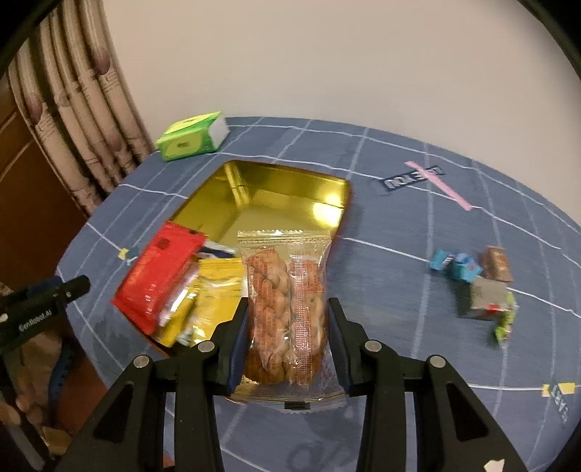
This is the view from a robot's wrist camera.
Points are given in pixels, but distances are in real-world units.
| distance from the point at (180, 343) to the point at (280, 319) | 0.136 m. |
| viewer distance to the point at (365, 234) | 0.246 m. |
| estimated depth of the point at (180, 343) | 0.178 m. |
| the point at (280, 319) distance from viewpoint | 0.103 m. |
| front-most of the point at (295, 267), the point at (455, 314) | The point at (295, 267). |
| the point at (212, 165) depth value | 0.369 m. |
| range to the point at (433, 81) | 0.261 m. |
